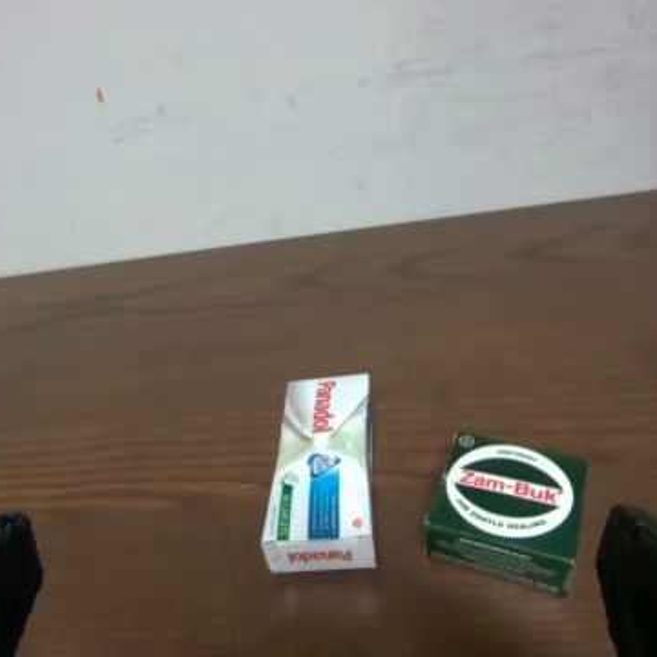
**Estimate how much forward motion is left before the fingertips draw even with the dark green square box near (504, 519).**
The dark green square box is 5.0 inches ahead.

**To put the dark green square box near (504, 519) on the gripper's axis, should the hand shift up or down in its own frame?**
It's down.

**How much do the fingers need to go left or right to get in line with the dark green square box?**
3.5 inches to the right, approximately.

